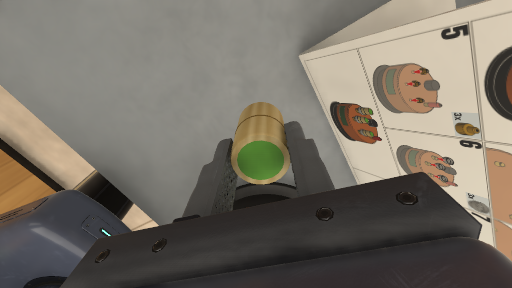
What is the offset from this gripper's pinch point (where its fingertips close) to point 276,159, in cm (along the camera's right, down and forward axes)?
(0.9, 1.0, -2.5)

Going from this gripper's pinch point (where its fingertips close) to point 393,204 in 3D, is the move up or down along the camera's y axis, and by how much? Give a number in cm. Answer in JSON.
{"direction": "down", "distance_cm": 1.6}

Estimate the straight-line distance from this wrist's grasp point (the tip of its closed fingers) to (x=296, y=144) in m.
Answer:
0.043

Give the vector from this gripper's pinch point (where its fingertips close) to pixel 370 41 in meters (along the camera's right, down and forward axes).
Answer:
(0.103, -0.094, 0.046)

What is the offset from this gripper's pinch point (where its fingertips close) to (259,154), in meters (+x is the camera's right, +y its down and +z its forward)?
(-0.002, 0.007, -0.026)

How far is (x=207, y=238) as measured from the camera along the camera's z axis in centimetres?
6.3

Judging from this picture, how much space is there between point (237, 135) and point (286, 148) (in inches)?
1.29

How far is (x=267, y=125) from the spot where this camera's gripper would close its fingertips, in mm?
23

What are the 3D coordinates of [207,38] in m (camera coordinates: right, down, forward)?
(-0.066, -0.144, 0.296)

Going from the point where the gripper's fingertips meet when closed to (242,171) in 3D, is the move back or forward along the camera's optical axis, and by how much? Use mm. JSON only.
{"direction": "back", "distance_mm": 18}

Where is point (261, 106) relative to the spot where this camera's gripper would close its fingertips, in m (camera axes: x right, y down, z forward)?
(0.001, -0.028, 0.010)

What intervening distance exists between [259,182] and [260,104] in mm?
63

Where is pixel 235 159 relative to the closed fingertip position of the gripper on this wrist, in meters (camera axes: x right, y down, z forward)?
(-0.016, 0.011, -0.022)

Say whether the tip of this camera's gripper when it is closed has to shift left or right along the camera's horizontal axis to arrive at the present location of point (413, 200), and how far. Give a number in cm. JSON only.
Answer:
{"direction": "right", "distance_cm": 3.5}

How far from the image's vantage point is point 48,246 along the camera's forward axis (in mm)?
299

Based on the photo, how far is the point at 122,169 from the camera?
0.404 meters

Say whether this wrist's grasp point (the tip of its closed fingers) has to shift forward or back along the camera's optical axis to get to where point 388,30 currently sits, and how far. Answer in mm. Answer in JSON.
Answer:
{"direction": "forward", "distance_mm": 27}

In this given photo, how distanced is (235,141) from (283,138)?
0.097 ft

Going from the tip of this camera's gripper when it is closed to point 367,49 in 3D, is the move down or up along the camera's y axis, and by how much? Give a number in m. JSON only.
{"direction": "up", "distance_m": 0.090}

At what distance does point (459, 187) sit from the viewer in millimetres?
228
